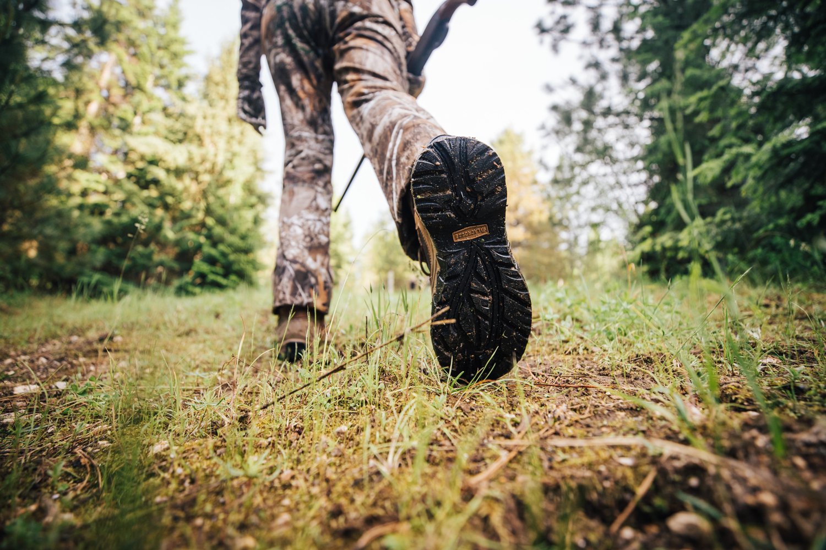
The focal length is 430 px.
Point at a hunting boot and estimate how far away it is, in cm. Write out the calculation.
Position in the image: (470, 259)
Edges: (447, 135), (490, 378)
Size in the image = √((490 - 447)² + (378 - 135)²) = 247 px
True size ≈ 31.4 cm
Distance = focal length × true size / size in the image = 430 × 31.4 / 247 = 54.7 cm
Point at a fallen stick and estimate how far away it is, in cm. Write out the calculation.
Position in the image: (362, 355)
Edges: (257, 410), (449, 307)
Size in the image = √((449 - 257)² + (410 - 307)²) = 218 px
True size ≈ 24.6 cm
Distance = focal length × true size / size in the image = 430 × 24.6 / 218 = 48.5 cm
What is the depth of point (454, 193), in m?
0.552
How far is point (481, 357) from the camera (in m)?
0.541
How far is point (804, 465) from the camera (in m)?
0.307
